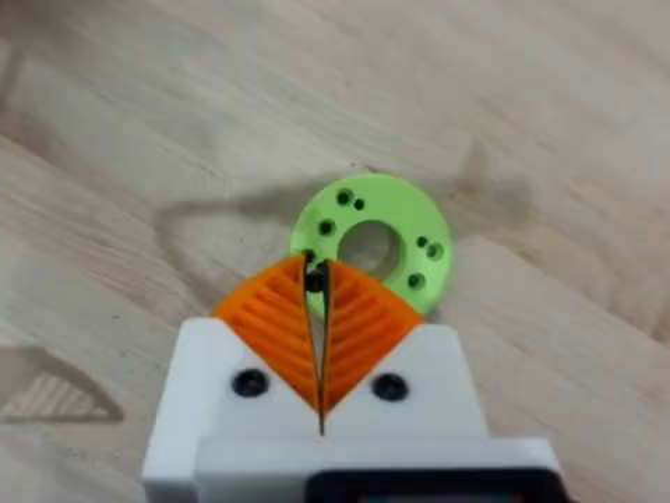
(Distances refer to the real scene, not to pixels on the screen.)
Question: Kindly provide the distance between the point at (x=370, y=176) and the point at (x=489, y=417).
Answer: around 164 millimetres

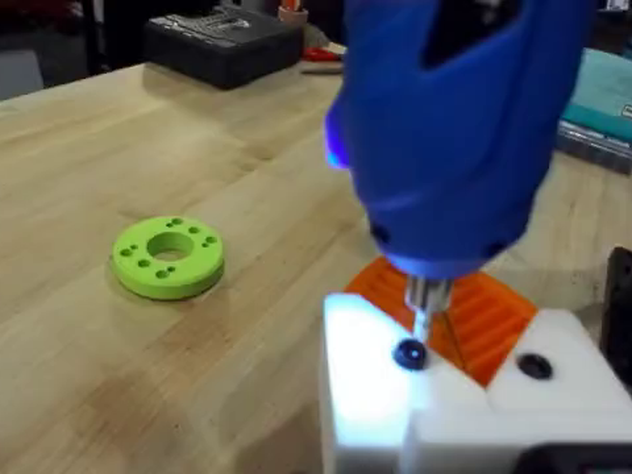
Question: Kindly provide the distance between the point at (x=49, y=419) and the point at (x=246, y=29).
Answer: around 662 millimetres

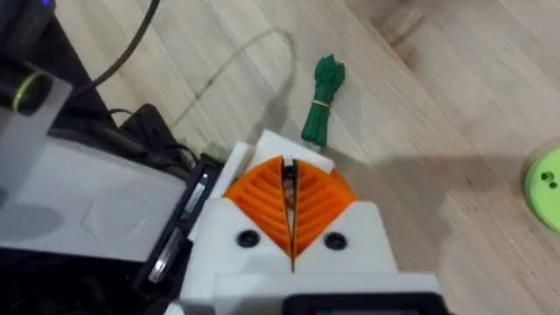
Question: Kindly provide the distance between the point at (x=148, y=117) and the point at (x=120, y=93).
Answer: around 73 millimetres

